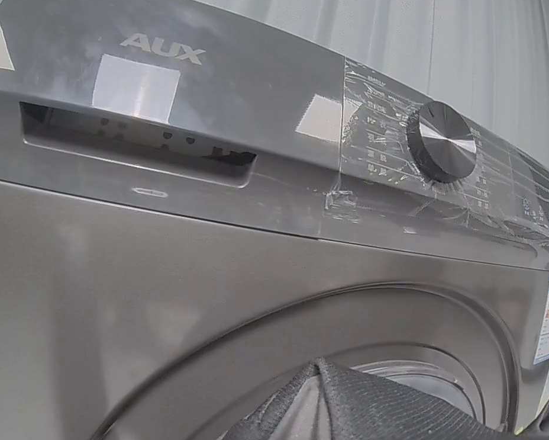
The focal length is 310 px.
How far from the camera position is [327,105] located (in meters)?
0.175

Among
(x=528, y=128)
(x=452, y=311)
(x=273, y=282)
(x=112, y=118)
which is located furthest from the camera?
(x=528, y=128)

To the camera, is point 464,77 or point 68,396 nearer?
point 68,396

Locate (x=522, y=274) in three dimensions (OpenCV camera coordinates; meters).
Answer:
(0.247, 0.057, 0.244)

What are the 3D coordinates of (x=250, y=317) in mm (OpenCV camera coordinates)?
(-14, 54, 168)

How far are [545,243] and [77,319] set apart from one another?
40.8cm

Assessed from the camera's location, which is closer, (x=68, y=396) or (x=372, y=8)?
(x=68, y=396)

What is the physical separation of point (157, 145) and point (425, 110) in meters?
0.173

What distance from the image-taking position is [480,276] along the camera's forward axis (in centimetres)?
22.1

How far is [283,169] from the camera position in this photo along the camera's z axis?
0.165 metres

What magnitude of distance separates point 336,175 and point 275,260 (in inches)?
2.33

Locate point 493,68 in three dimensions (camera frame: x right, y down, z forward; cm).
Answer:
(91.5, -65.9, 101.0)

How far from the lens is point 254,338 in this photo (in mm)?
172

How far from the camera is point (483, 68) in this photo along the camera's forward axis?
0.985 meters

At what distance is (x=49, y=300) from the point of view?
13.8 cm

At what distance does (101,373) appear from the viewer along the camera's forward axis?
14.6cm

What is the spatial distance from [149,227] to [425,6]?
4.053 ft

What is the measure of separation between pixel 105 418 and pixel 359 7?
3.536ft

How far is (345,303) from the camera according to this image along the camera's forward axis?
18.8 cm

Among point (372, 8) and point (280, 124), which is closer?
point (280, 124)

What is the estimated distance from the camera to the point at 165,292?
154 mm

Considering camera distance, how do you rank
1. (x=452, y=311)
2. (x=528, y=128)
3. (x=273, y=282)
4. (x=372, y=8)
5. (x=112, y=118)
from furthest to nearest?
(x=528, y=128), (x=372, y=8), (x=452, y=311), (x=273, y=282), (x=112, y=118)

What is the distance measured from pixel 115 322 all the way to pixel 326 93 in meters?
0.173
